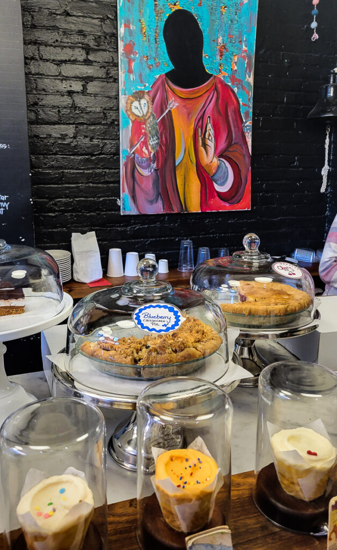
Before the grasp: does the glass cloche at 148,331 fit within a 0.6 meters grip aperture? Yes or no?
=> yes
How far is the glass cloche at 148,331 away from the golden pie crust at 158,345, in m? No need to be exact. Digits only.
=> 0.03
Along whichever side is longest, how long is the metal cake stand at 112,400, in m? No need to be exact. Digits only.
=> 0.28
